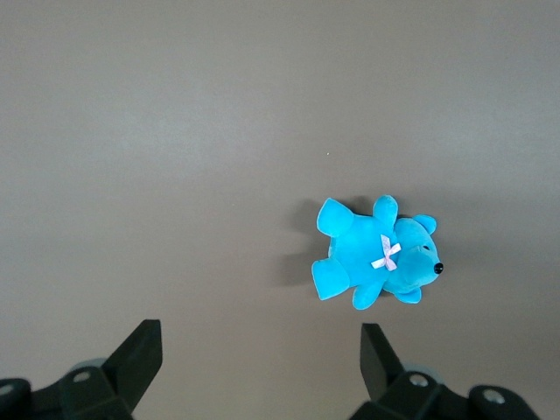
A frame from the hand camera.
Q: From where this photo was taken, how far away is pixel (67, 227) (cm)? Answer in a sentence.
A: Pixel (67, 227) is at a depth of 56.6 cm.
Q: Give me the range from the camera to pixel (496, 210). Measure in cm. Answer in a sentence.
A: The estimated depth of pixel (496, 210) from the camera is 52.9 cm.
Q: How far does the camera sit from pixel (59, 208) (cm)? Answer in a sentence.
A: From where the picture was taken, pixel (59, 208) is about 56.1 cm away.
